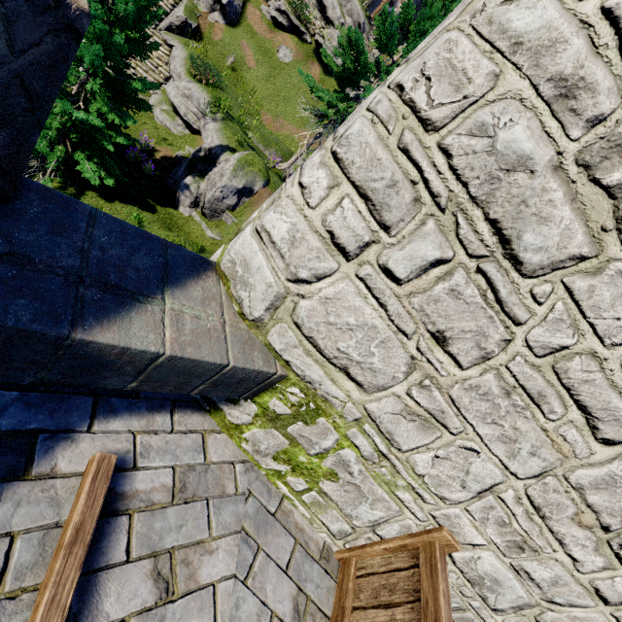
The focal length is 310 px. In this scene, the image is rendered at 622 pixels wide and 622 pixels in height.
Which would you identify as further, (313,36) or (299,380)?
(313,36)

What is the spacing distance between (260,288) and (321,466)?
172 centimetres

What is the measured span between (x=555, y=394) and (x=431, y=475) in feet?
3.67

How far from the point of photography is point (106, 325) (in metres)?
1.59

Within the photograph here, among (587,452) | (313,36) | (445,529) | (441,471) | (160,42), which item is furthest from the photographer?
(313,36)

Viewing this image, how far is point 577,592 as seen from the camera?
8.40 feet

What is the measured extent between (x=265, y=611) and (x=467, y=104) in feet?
12.0

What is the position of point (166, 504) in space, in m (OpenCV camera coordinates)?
(-1.07, 1.44, 2.31)

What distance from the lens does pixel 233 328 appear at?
90.3 inches

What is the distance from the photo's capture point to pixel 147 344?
1.70m

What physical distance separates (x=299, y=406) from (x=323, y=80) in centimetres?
2648

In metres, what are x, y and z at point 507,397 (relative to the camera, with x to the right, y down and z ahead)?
(1.32, 0.58, 2.08)

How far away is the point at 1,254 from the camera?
139 cm

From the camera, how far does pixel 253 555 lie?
2561 millimetres

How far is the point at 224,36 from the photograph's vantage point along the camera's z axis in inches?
777

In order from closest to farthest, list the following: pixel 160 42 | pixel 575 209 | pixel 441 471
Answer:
pixel 575 209, pixel 441 471, pixel 160 42

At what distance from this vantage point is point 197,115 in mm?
14180

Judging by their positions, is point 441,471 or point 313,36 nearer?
point 441,471

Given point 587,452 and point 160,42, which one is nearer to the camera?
point 587,452

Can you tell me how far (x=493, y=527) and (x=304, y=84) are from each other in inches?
1030

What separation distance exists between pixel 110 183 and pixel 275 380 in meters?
11.3

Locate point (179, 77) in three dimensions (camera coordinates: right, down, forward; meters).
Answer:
(-6.68, -11.85, 15.77)

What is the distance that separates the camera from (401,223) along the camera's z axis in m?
1.84
